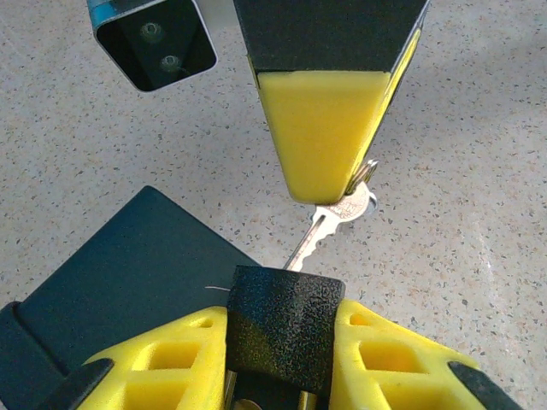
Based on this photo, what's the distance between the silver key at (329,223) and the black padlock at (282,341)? around 4 centimetres
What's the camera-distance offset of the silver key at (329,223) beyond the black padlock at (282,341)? around 3 centimetres
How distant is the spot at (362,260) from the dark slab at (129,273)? around 17 centimetres
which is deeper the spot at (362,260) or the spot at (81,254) the spot at (362,260)
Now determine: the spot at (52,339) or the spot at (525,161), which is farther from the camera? the spot at (525,161)
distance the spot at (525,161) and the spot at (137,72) around 28 centimetres
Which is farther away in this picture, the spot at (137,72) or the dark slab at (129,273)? the spot at (137,72)
